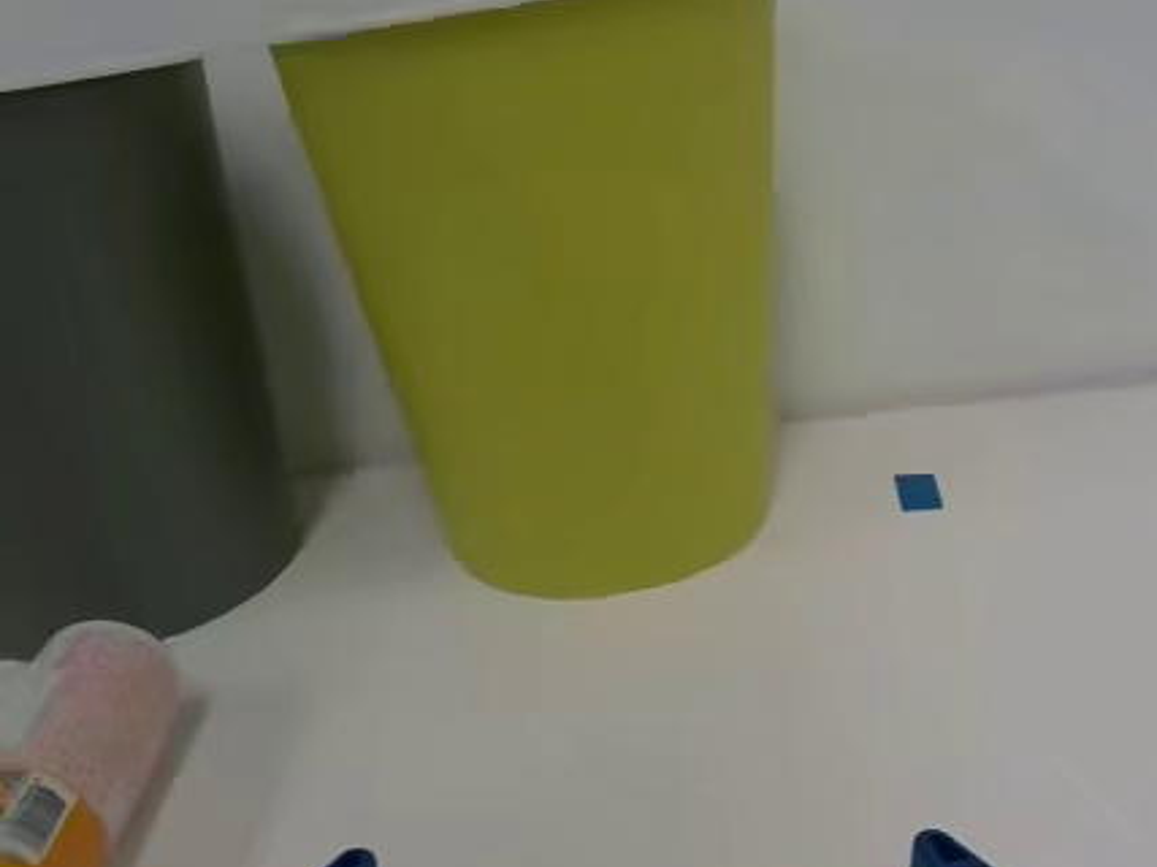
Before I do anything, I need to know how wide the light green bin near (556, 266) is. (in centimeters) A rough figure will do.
17 cm

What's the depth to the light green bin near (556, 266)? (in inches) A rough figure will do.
15 in

